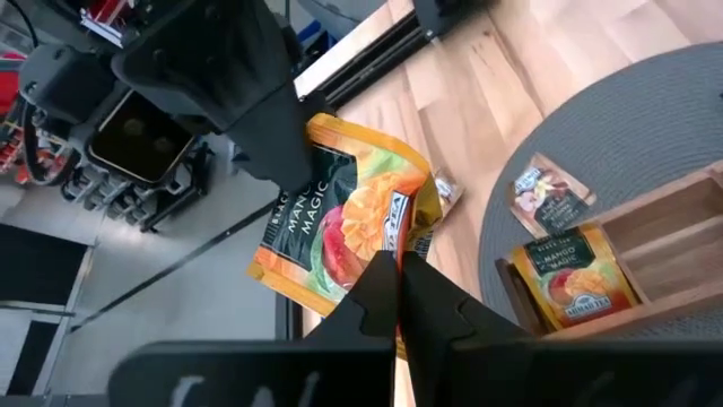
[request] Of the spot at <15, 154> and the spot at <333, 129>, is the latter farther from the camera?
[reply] No.
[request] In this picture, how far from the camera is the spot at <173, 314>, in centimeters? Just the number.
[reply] 261.3
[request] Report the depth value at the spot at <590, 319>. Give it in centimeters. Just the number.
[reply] 27.8
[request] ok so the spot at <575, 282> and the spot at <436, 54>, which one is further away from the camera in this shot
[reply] spot at <436, 54>
